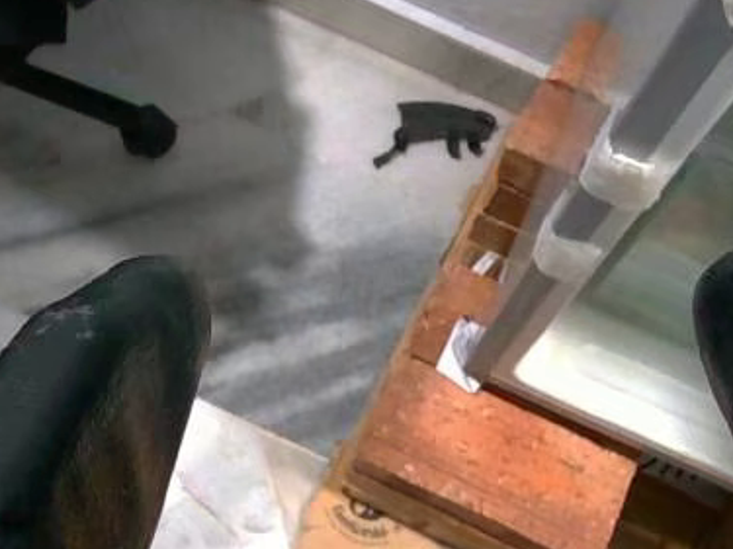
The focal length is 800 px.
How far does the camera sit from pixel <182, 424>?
About 4 inches from the camera.

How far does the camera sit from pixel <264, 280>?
About 34 inches from the camera.

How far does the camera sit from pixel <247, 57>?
About 38 inches from the camera.

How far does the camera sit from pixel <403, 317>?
About 34 inches from the camera.

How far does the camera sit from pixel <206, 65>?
About 38 inches from the camera.

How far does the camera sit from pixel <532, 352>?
About 23 inches from the camera.

